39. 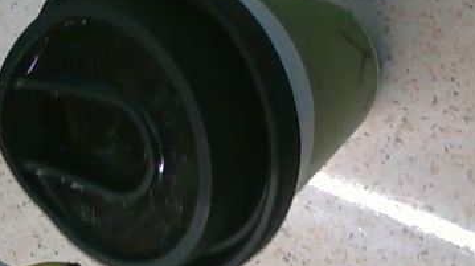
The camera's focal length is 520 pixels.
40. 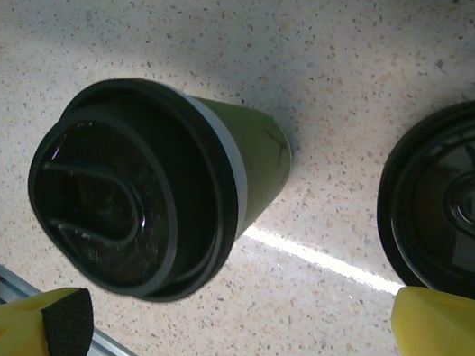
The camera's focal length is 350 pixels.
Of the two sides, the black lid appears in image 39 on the left.
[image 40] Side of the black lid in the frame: left.
